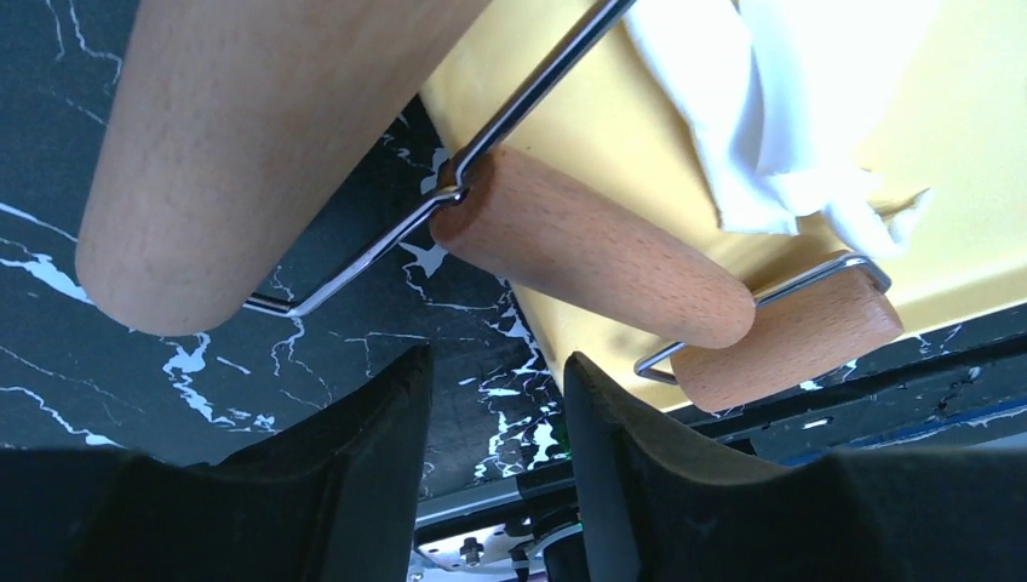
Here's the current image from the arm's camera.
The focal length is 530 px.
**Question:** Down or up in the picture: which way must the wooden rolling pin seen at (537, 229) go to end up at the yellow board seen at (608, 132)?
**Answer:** up

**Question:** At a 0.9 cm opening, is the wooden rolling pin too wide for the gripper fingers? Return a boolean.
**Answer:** true

